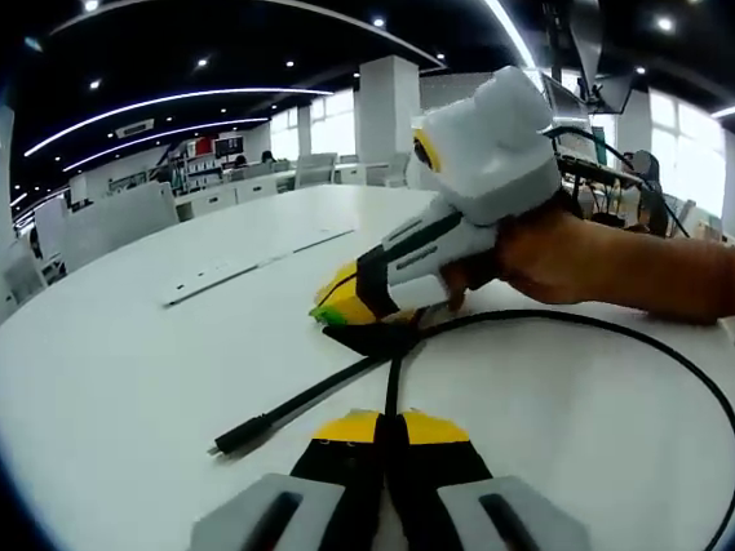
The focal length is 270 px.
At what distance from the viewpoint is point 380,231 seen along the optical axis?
1.373ft

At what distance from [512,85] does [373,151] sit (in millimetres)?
4563

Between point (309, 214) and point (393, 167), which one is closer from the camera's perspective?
point (309, 214)

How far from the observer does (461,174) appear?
12.7 cm

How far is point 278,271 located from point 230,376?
166 mm

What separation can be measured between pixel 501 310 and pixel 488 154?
0.136 metres

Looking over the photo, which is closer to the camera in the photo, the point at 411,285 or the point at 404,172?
the point at 411,285

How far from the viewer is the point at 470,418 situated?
11.9 centimetres

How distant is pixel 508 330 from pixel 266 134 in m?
7.693

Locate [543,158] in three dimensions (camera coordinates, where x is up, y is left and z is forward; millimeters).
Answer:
(59, -86, 106)

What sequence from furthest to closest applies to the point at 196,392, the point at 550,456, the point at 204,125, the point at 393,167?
the point at 204,125
the point at 393,167
the point at 196,392
the point at 550,456

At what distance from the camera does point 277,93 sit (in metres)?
4.887

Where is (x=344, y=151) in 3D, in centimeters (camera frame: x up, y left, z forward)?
(271.2, 53.3, 552.9)

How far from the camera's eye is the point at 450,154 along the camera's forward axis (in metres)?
0.128

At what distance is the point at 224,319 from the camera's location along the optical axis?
0.217 meters

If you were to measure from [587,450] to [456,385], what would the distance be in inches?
3.47

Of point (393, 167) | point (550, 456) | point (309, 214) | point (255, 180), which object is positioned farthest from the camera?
point (393, 167)

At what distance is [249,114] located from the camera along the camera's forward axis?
5806mm

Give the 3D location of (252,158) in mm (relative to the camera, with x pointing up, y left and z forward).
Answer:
(3257, 3223, 6596)

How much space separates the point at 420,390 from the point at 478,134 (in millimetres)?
141

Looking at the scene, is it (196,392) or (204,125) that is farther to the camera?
(204,125)

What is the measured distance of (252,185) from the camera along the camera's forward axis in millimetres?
2178

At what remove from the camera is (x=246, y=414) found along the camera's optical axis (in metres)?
0.128
